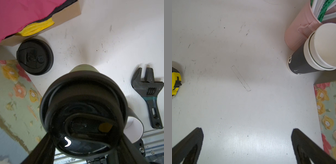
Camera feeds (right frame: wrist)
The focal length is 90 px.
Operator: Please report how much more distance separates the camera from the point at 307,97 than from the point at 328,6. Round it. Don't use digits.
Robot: three inches
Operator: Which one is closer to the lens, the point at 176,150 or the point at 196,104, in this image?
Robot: the point at 176,150
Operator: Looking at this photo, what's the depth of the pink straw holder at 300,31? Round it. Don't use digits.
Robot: ten inches
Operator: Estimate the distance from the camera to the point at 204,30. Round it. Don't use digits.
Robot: eleven inches
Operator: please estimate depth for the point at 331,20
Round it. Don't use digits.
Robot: ten inches
